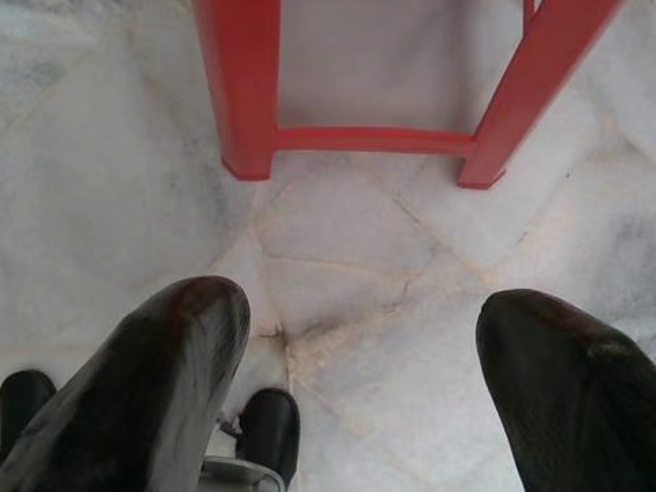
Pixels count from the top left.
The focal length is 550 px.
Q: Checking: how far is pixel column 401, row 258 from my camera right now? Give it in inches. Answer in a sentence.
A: Its depth is about 25.7 inches.
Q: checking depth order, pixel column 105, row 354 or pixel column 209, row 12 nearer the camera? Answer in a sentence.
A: Pixel column 105, row 354 is nearer the lens.
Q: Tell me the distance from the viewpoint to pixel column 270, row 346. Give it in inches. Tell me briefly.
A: Looks like 25.1 inches.
